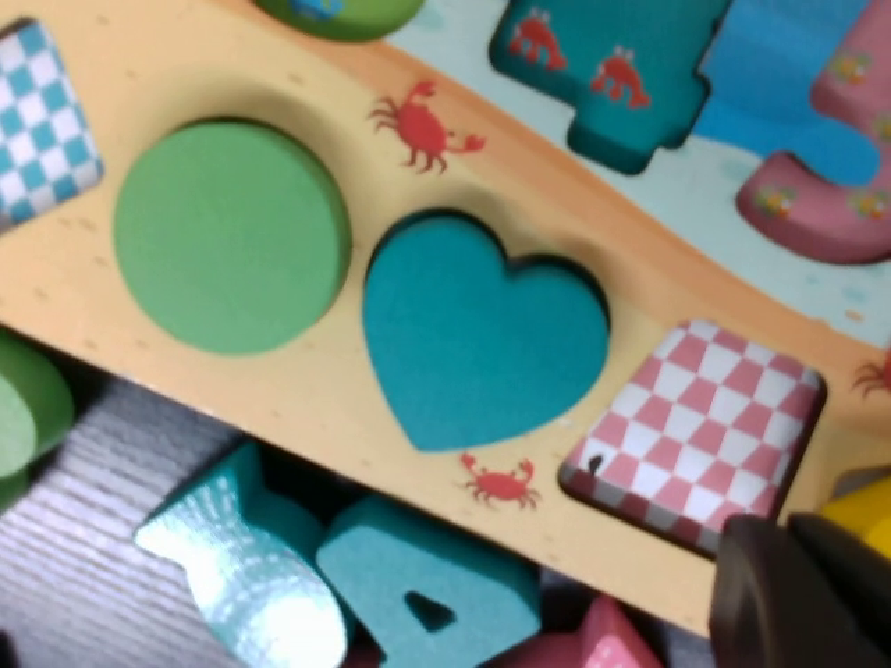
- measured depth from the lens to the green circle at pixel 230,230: 12.1 cm
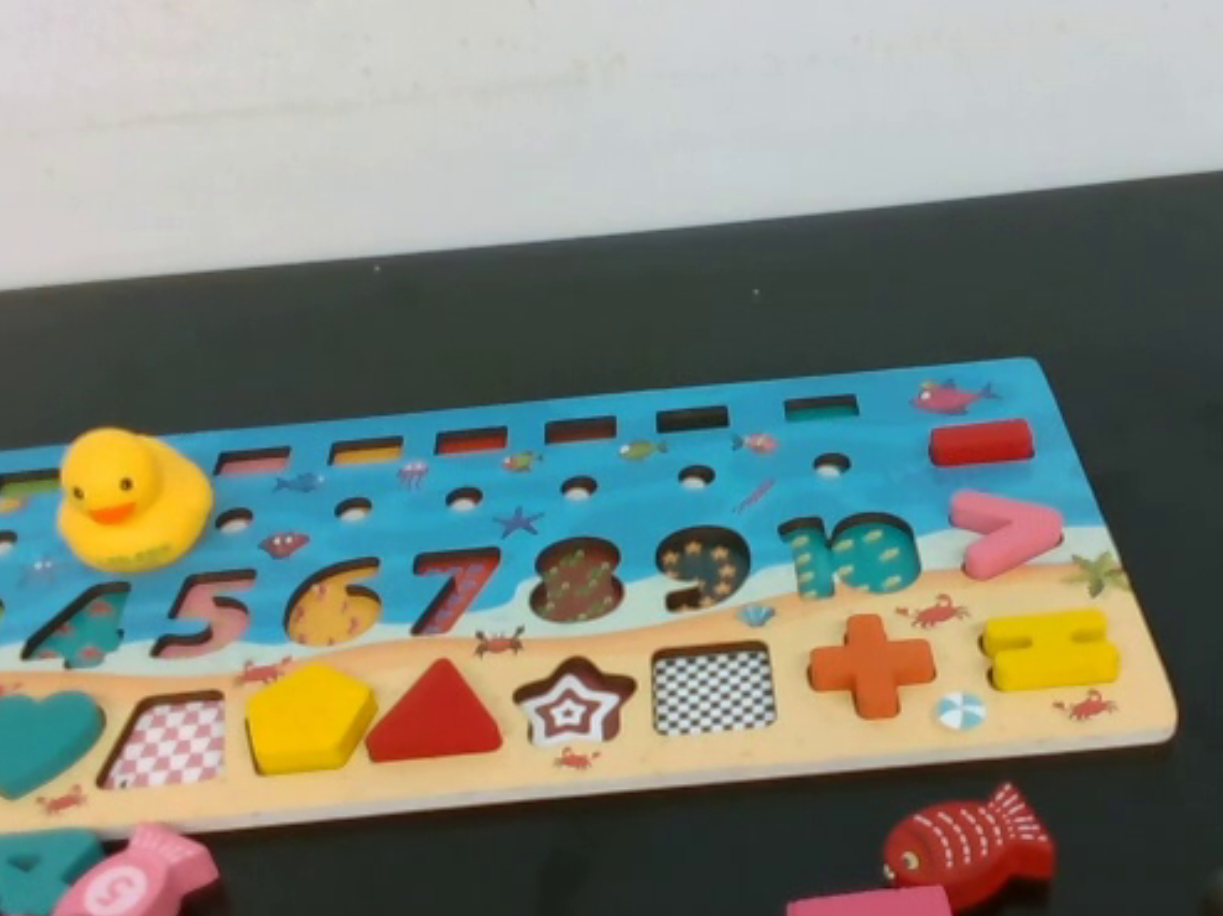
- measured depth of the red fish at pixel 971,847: 40.4 cm
